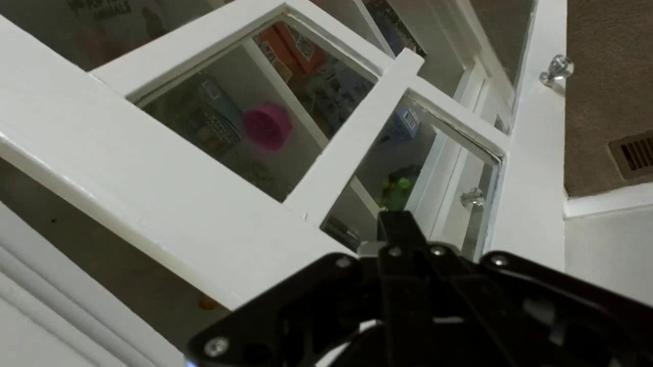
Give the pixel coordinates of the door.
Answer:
[204, 217]

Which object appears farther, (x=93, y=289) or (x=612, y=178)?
(x=612, y=178)

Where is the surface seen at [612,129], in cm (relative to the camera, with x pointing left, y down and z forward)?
(-76.3, -15.2, 100.8)

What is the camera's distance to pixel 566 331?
0.10 m

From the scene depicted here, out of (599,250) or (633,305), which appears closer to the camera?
(633,305)

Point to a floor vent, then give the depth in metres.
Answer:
(634, 154), 1.028 metres

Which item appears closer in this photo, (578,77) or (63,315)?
(63,315)

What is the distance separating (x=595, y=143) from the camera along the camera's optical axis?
1.05 m

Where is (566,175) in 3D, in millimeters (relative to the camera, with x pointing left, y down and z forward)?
(-728, -34, 1148)

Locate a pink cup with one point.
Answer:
(267, 126)

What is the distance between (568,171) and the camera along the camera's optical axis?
3.733ft

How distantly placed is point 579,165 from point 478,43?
0.50 m

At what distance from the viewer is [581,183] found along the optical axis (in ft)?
3.76

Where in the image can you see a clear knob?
(559, 68)

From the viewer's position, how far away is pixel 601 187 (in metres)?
1.13

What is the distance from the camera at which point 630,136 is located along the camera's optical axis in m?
1.00

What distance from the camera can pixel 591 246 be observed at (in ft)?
3.34

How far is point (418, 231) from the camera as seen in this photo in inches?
5.75

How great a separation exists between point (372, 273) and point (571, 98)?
1112mm

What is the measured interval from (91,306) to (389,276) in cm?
22.6

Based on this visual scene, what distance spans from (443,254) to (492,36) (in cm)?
101.9
